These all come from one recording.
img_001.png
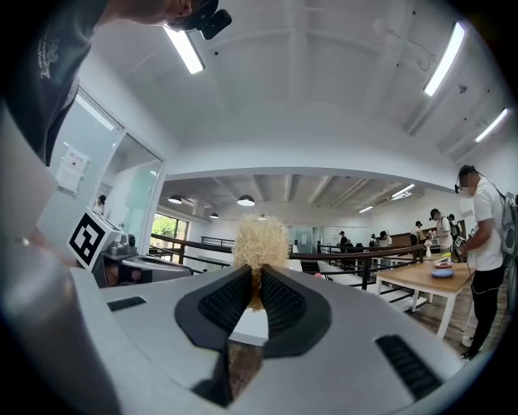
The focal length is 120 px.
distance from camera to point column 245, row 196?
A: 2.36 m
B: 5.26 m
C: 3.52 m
C: 3.52 m
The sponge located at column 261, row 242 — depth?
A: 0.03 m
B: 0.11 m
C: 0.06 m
B: 0.11 m
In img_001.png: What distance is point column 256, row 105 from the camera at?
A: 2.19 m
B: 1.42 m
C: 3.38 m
A: 2.19 m
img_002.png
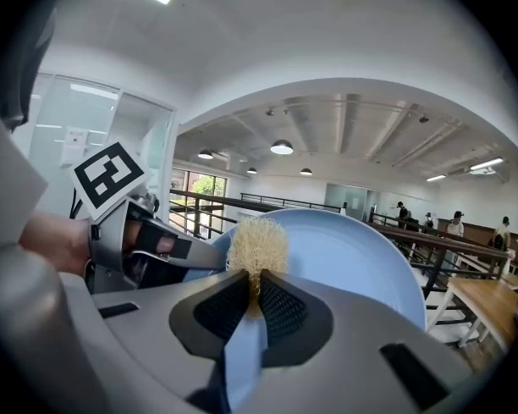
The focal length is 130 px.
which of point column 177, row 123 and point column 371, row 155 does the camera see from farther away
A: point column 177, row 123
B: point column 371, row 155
B: point column 371, row 155
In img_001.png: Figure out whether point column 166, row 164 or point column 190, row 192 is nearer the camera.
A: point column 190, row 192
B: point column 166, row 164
B: point column 166, row 164
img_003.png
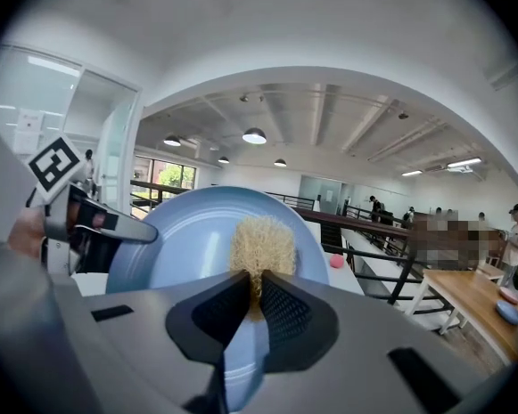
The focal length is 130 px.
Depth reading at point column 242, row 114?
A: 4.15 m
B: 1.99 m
A: 4.15 m
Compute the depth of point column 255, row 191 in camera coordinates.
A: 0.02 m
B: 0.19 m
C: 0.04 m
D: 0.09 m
B: 0.19 m
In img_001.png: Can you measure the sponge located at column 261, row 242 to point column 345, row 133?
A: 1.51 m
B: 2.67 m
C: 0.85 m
B: 2.67 m
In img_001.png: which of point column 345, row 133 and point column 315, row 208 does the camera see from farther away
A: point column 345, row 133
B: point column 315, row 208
B: point column 315, row 208
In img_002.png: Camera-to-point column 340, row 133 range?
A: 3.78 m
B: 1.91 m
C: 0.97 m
A: 3.78 m
